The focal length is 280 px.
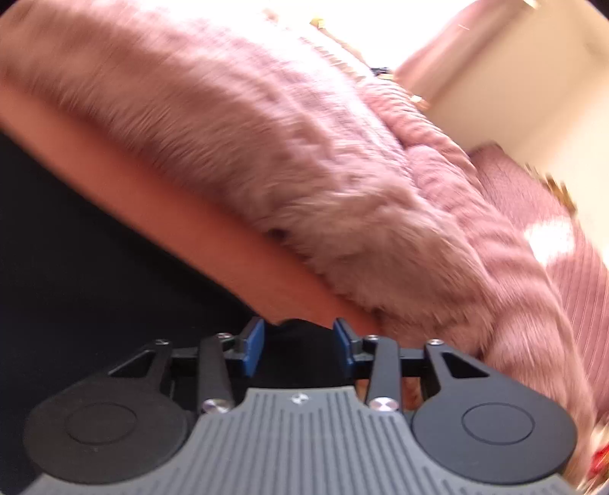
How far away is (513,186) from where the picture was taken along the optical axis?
1.328 meters

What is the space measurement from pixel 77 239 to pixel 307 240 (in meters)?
0.182

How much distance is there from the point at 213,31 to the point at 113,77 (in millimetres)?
422

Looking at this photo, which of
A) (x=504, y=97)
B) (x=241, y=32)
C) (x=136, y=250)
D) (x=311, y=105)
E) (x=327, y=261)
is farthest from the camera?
(x=504, y=97)

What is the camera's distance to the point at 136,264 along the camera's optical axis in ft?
0.565

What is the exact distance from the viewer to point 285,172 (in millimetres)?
222

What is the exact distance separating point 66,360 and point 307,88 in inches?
24.90

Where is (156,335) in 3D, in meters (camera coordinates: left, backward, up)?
(0.087, -0.153, -0.048)

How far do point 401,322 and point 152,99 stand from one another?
301 mm

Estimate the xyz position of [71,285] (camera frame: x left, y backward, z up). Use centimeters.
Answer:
(13.9, -13.1, -1.8)

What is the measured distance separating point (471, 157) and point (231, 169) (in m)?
2.199

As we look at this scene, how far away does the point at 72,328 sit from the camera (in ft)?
0.387

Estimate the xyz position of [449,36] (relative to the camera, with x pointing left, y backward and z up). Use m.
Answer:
(-1.016, -1.300, 1.502)

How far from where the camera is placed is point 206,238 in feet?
0.723

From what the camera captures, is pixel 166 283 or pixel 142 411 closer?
pixel 142 411

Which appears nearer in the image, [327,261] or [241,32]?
[327,261]

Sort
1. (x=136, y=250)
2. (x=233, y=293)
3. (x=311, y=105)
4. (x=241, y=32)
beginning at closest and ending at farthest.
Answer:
(x=136, y=250) → (x=233, y=293) → (x=311, y=105) → (x=241, y=32)

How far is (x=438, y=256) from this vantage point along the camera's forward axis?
0.799 feet

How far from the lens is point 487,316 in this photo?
24.0cm

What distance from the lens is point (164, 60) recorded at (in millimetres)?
177

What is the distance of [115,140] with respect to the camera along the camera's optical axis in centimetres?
19.3

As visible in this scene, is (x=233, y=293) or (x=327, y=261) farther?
(x=327, y=261)

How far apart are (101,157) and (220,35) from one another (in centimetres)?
46.2
